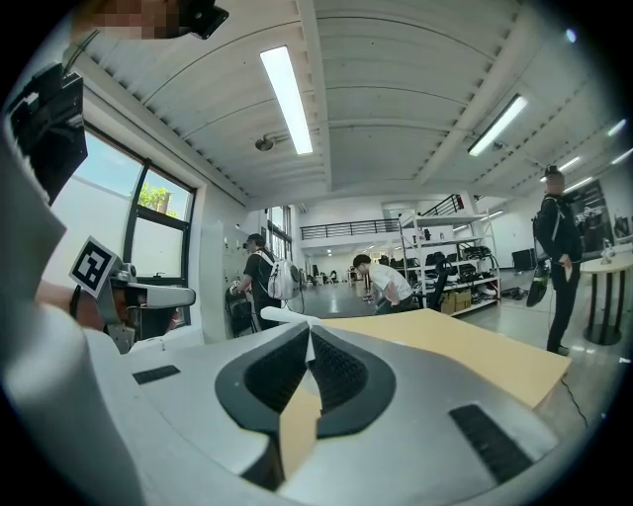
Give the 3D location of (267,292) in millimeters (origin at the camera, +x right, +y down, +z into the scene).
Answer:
(-475, 387, 1432)

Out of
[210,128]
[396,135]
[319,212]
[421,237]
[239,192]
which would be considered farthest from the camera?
[319,212]

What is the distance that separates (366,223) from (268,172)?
384.4 centimetres

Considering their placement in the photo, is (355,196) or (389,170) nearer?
(389,170)

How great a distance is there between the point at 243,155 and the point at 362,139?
67.46 inches

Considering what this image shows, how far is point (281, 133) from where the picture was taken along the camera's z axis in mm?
1565

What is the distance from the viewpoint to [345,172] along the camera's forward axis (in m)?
2.507

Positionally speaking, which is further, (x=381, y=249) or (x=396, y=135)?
(x=381, y=249)

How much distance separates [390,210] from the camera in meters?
5.409

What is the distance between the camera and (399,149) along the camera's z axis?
1.869 meters

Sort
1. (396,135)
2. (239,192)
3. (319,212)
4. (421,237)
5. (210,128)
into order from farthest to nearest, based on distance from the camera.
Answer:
(319,212) → (239,192) → (421,237) → (396,135) → (210,128)

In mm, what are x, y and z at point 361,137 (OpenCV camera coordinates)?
(635, -1584, 1698)

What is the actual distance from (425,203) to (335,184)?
18.606 feet

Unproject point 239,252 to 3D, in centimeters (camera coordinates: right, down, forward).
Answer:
(-114.1, -1.4, 212.9)

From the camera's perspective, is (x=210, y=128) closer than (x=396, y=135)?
Yes

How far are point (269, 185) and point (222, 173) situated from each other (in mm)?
907

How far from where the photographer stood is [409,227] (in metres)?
2.576

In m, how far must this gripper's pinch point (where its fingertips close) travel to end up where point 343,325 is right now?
0.921

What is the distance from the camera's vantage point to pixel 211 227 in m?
1.815

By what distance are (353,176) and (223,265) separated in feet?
8.717

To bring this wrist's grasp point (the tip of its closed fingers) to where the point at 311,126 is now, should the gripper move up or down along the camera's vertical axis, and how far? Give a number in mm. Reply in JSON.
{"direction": "up", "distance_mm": 1603}

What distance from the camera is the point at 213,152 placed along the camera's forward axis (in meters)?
1.651

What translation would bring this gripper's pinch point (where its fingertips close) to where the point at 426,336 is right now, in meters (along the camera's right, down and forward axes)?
(0.545, 0.348, 0.460)

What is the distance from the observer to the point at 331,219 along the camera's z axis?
525.4cm

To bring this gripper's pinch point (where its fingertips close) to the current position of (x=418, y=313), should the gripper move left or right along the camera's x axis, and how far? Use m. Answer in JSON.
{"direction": "right", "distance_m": 0.746}

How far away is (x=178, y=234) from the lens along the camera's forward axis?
1.737 m

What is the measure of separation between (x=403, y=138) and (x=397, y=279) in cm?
196.7
